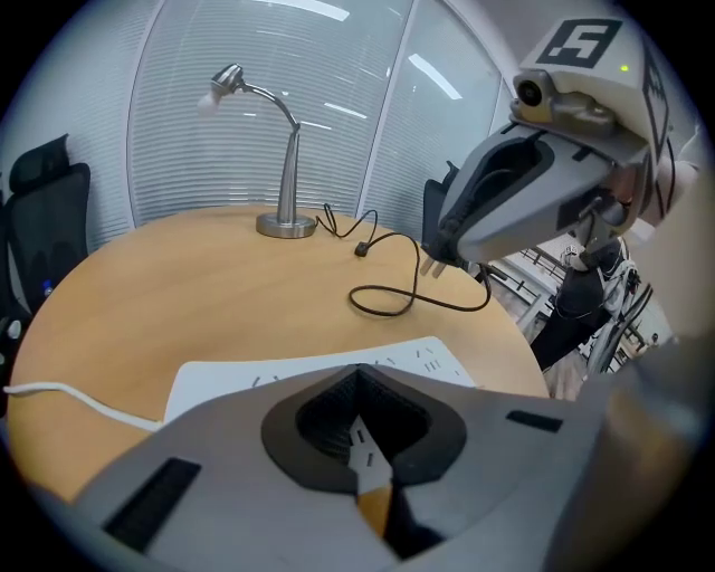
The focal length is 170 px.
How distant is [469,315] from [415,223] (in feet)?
3.402

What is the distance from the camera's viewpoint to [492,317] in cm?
27.2

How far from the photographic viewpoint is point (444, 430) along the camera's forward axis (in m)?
0.041

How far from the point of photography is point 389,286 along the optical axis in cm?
27.9

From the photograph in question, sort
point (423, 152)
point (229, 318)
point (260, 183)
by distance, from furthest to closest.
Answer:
1. point (423, 152)
2. point (260, 183)
3. point (229, 318)

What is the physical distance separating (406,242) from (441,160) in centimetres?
86.8

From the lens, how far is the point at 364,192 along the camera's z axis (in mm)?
833

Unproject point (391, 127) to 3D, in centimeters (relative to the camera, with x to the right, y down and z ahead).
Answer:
(18.0, -79.3, 67.0)

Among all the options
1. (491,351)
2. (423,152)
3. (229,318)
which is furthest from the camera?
(423,152)

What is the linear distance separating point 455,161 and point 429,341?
142.5 cm

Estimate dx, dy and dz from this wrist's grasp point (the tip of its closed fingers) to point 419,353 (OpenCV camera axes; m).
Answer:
(0.048, 0.009, 0.028)

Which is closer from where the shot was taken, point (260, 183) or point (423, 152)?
point (260, 183)

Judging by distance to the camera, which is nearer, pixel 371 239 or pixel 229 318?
pixel 229 318

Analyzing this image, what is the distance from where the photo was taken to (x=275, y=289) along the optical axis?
20.7cm

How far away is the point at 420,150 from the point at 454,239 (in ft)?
3.638

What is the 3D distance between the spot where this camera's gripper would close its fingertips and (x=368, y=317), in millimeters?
93

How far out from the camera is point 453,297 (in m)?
0.303

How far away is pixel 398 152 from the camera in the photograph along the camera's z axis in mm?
772

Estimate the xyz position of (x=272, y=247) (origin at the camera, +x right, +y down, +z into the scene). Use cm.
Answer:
(-16.6, -7.0, 30.9)

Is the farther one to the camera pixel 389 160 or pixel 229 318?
pixel 389 160

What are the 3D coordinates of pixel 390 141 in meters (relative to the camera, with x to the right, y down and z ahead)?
(0.177, -0.739, 0.716)

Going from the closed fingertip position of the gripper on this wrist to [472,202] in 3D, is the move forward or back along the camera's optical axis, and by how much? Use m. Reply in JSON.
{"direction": "back", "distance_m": 0.023}

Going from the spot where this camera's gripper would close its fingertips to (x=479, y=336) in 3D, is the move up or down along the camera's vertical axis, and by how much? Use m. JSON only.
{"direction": "down", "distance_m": 0.028}

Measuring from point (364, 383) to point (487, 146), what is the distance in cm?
18.7

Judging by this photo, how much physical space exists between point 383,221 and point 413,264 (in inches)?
26.90

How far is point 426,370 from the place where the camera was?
4.88 inches

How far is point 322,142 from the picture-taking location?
60.4 centimetres
